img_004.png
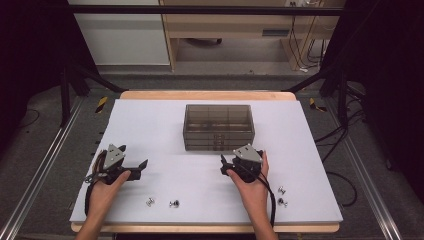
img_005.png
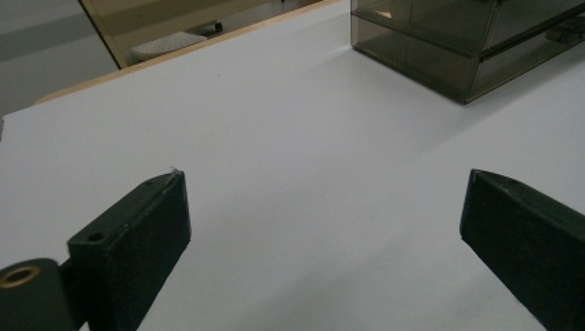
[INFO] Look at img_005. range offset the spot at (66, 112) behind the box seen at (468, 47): 10 cm
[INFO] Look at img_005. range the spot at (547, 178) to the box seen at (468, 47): 9 cm
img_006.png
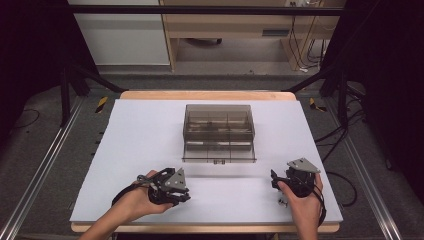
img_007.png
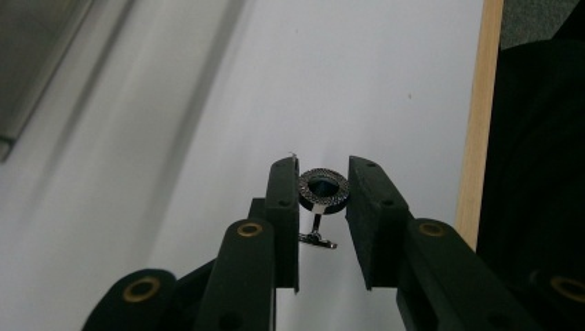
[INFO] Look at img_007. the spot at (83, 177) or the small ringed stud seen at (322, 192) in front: the small ringed stud seen at (322, 192)
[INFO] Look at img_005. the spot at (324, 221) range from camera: 16 cm
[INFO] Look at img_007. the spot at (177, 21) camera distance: 18 cm
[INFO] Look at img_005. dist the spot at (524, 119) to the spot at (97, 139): 32 cm
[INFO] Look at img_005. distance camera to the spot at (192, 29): 192 cm
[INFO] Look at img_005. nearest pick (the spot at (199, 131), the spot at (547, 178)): the spot at (547, 178)
